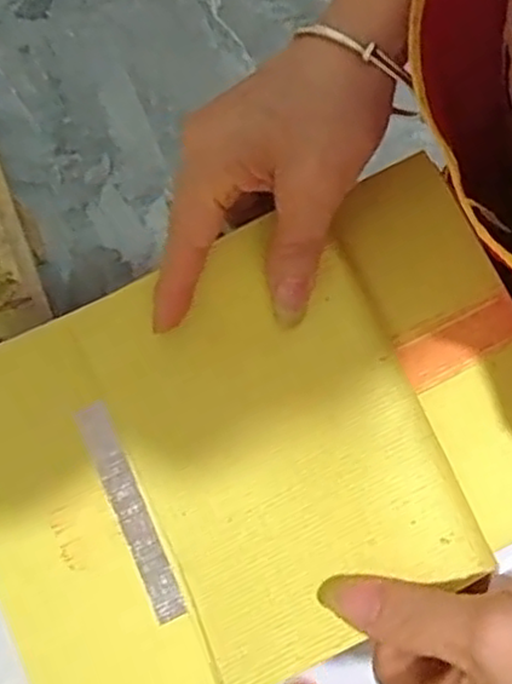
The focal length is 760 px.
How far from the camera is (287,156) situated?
0.267m

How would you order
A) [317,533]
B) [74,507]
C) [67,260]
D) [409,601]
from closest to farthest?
[409,601] < [317,533] < [74,507] < [67,260]

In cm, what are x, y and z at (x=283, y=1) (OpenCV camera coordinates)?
(5.8, -68.1, 149.7)

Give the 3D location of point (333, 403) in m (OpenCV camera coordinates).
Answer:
(0.030, 0.023, 0.285)

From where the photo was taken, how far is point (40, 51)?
5.007 feet

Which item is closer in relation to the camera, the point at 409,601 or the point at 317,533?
the point at 409,601

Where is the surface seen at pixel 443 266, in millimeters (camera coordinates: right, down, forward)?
(78, -31, 305)

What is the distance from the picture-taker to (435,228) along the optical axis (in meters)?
0.309

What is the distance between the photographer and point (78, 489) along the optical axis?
0.308 m

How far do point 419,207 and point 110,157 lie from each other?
125.9 cm

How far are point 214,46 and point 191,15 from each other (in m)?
0.083

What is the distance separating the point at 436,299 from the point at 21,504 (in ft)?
0.588

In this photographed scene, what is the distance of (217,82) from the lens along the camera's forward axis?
147.3 centimetres

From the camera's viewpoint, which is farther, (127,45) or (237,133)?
(127,45)

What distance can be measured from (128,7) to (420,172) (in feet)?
4.509

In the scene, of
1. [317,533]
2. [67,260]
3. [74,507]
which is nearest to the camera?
[317,533]

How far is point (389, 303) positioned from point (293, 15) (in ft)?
4.435

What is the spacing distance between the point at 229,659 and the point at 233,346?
11.4 centimetres

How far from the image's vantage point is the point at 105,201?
147.2 cm

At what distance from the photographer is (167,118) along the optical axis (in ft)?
4.780

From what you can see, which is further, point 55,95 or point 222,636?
point 55,95

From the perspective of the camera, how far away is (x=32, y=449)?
0.310m

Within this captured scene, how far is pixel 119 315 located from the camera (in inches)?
12.34
